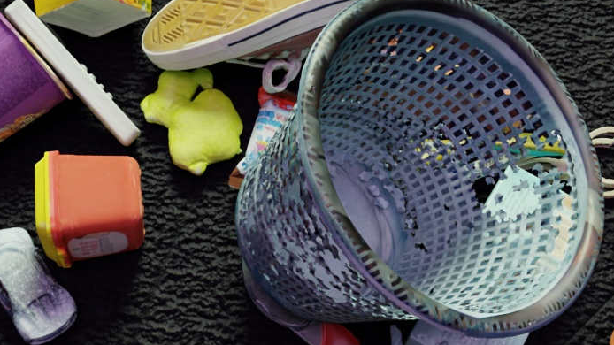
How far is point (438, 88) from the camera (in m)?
0.680
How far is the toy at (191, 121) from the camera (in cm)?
70.9
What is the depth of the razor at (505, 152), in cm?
68.1
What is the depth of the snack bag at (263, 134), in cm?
70.2
